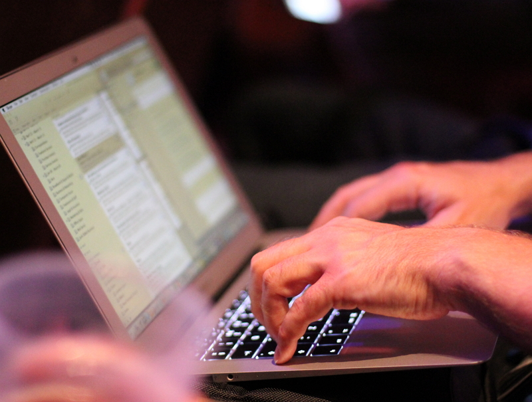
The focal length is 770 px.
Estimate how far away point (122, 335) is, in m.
0.52
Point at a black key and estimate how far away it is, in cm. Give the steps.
Position in the image: (326, 350)
Endpoints: (310, 353), (341, 348)
Apparent size = √((341 − 310)² + (353 − 348)²) = 31 px
Actual size ≈ 2.0 cm
Depth = focal length × actual size ÷ apparent size = 770 × 2.0 ÷ 31 = 49.7 cm
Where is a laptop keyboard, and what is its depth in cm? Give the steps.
Position in the image: (263, 346)
Endpoints: (205, 341), (354, 327)
Apparent size = √((354 − 205)² + (341 − 327)²) = 150 px
Actual size ≈ 10.4 cm
Depth = focal length × actual size ÷ apparent size = 770 × 10.4 ÷ 150 = 53.4 cm
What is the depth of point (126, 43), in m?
0.62
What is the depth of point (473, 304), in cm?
45.6
